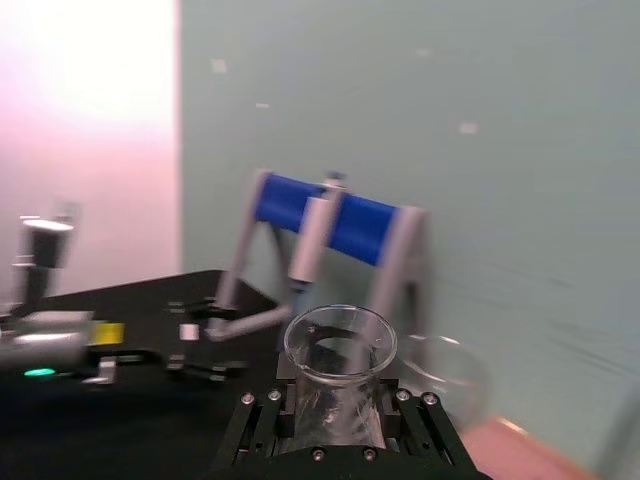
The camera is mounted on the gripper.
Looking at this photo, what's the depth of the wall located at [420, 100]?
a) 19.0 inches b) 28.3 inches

a

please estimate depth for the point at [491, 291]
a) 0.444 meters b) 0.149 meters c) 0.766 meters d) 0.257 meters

a

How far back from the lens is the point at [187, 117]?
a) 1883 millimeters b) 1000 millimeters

b

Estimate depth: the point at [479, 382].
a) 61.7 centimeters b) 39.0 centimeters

b

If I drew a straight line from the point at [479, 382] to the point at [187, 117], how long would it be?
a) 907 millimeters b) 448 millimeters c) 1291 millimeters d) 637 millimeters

a

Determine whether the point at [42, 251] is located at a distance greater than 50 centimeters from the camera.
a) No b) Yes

a

